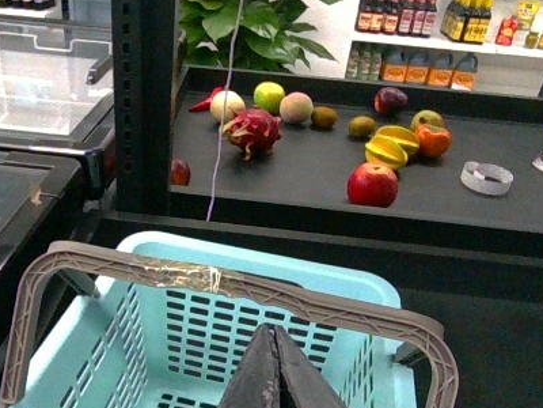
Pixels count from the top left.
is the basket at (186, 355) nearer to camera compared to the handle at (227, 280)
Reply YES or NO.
NO
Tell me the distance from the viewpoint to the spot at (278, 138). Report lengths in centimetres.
Depth: 124.5 centimetres.
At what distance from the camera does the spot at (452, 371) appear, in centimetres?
Roughly 32.5 centimetres from the viewpoint.
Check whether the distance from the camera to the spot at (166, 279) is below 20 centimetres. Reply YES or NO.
NO
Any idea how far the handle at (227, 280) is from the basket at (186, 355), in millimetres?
Estimated: 337 millimetres.
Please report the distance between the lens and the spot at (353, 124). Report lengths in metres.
1.379 metres.
